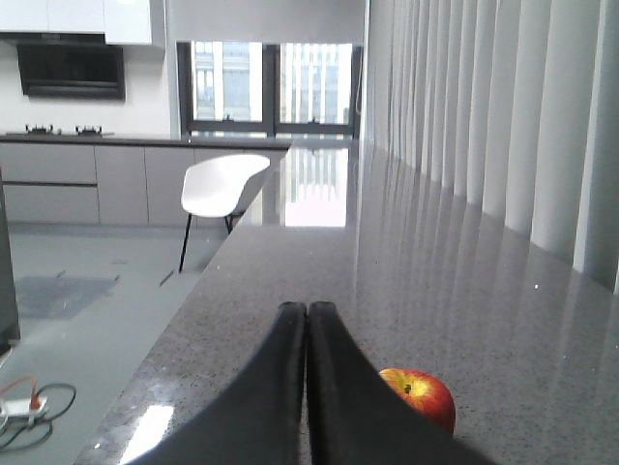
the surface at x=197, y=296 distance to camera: 70.5 cm
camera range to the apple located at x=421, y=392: 37.0 cm
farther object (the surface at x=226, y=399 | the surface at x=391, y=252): the surface at x=391, y=252
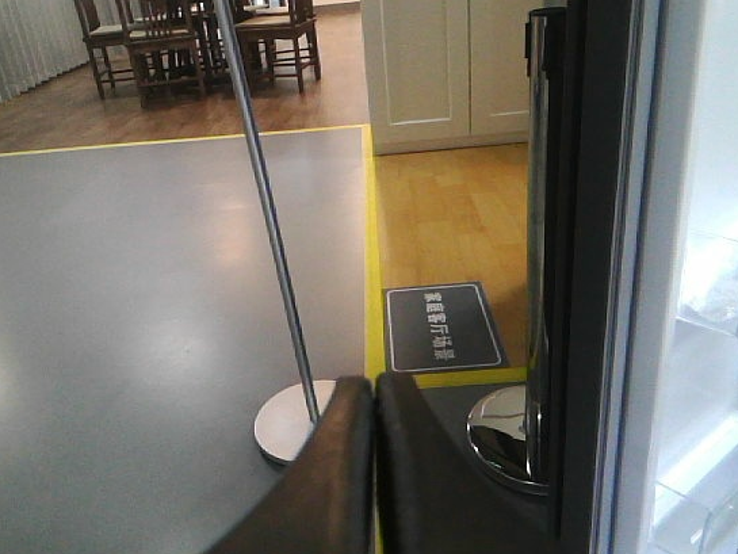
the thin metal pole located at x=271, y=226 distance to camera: 124.5 cm
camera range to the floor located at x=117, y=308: 212.6 cm
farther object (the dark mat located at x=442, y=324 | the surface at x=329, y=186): the surface at x=329, y=186
